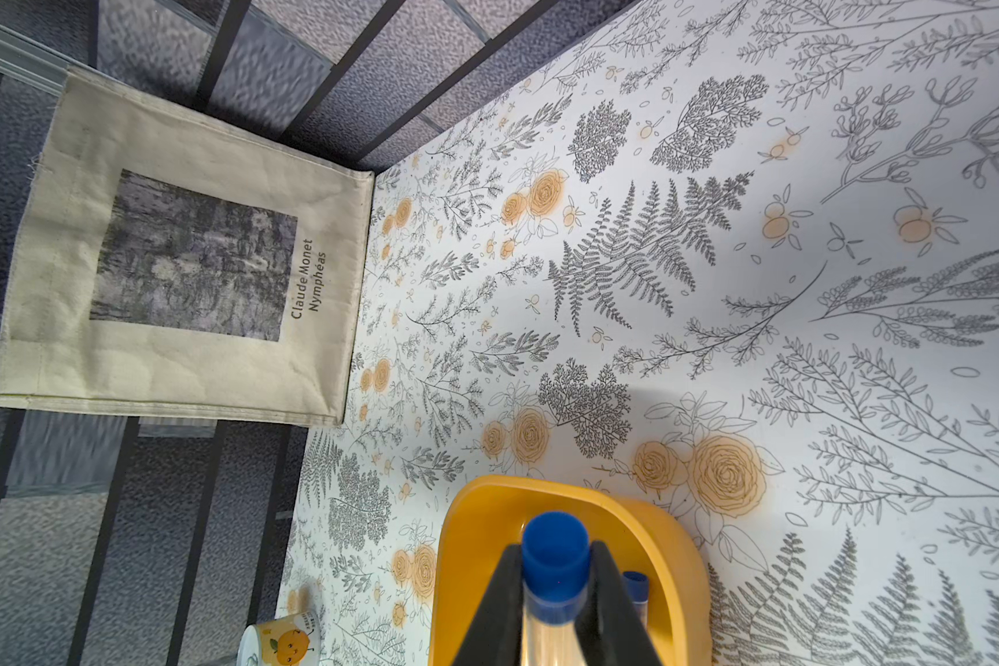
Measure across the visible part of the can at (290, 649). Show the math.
Actual size ≈ 8.9 cm
Opposite edges: (239, 649), (320, 649)
Size in pixels = 320 - 239 = 81 px
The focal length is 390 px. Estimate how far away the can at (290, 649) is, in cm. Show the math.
Depth = focal length · actual size / size in pixels = 390 · 8.9 / 81 = 42.9 cm
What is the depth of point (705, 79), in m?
0.261
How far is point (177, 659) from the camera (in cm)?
53.4
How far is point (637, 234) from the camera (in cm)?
27.4
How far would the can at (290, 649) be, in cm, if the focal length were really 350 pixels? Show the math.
Depth = focal length · actual size / size in pixels = 350 · 8.9 / 81 = 38.5 cm
